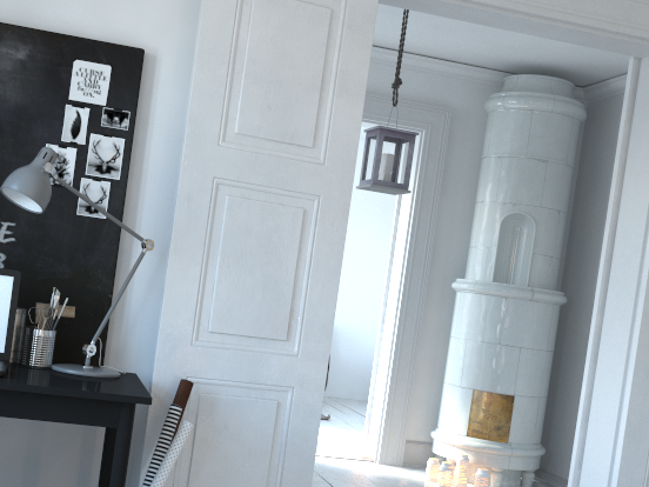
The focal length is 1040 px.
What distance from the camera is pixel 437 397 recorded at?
7.32 meters

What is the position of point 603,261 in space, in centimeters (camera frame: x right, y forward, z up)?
(122, 459, -8)

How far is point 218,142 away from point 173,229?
350mm

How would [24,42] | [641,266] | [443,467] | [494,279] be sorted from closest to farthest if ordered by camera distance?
[24,42]
[641,266]
[443,467]
[494,279]

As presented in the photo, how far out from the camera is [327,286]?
3907mm

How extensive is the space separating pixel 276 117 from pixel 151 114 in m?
0.46

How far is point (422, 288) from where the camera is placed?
7.24m

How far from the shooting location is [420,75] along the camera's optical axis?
7303 millimetres

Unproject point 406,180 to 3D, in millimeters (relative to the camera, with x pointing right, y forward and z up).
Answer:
(427, 5505, 326)

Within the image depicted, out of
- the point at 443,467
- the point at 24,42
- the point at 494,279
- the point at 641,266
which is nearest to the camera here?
the point at 24,42

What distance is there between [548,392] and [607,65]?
232cm

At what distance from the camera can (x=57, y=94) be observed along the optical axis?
12.1ft

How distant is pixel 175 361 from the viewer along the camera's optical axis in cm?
368

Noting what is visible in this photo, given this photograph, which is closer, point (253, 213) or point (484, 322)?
point (253, 213)

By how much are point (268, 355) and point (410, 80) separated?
3.87 metres

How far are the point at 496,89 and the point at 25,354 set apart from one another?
481cm

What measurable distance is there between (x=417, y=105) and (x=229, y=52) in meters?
3.64

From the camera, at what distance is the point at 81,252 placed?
3707mm

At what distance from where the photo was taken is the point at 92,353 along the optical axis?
11.4ft

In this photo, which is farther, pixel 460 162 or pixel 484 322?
pixel 460 162

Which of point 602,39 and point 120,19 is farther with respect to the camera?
point 602,39

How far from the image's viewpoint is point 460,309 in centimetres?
702

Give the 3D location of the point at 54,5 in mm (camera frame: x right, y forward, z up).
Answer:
(-958, 3750, 842)
